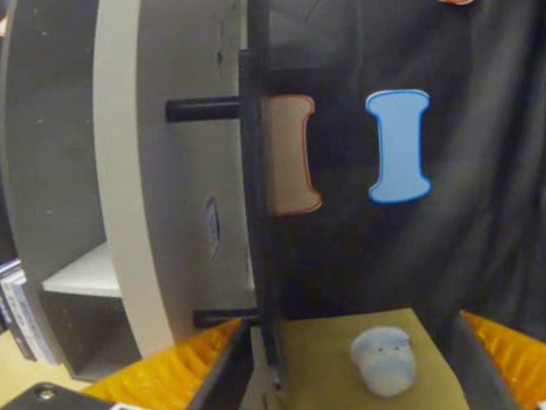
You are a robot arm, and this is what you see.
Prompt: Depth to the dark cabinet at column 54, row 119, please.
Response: 61.7 centimetres, roughly.

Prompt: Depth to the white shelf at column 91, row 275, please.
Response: 59.9 centimetres, roughly.

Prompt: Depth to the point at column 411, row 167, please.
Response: 99.2 centimetres, roughly.

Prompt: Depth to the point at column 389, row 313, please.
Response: 104.6 centimetres, roughly.

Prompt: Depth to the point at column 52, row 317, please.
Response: 56.6 centimetres, roughly.

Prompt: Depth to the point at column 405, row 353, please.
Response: 70.5 centimetres, roughly.

